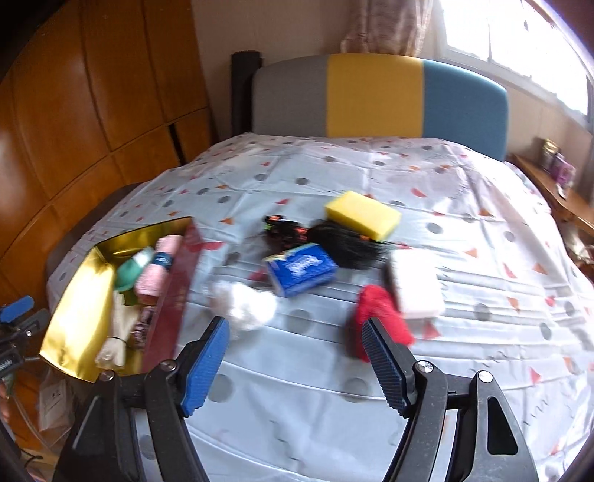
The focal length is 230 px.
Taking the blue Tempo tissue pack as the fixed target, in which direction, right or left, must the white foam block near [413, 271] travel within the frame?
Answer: left
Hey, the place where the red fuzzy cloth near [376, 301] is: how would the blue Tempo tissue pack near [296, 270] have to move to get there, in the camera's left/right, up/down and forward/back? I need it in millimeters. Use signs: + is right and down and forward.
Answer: +86, +33, -35
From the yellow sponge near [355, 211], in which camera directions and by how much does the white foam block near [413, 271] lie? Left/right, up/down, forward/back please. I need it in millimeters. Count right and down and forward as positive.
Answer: +55, +88, -77
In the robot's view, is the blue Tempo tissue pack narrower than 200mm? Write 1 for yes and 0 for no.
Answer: 1
